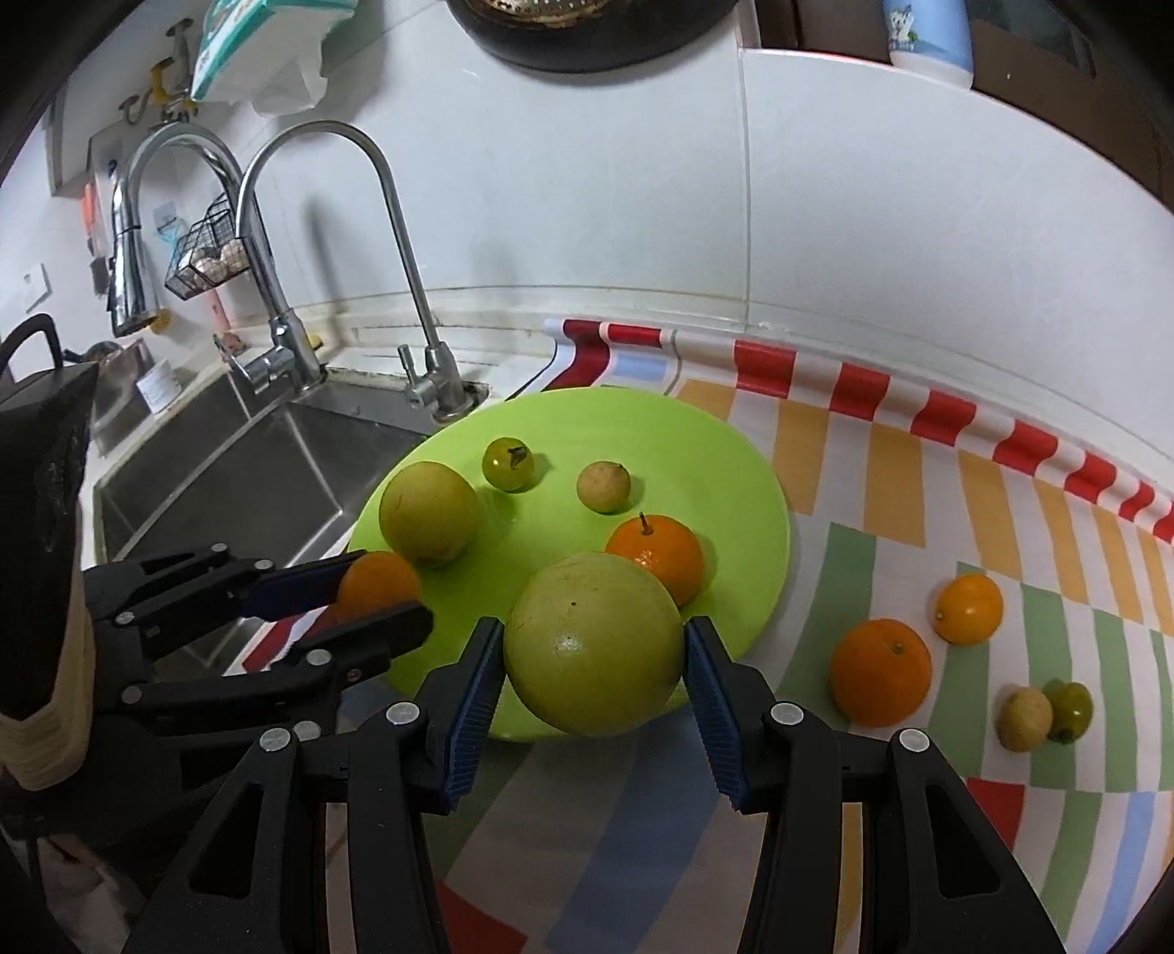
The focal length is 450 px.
1. Dragging both straight at the camera, does the green fruit @ (593, 627) reach it after the pale yellow fruit @ (430, 511)?
1. no
2. yes
1.
2. Cutting a taut straight cable from the camera to each object, which object, the pale yellow fruit @ (430, 511) or the green fruit @ (593, 627), gets the shorter cable?
1. the green fruit
2. the pale yellow fruit
1.
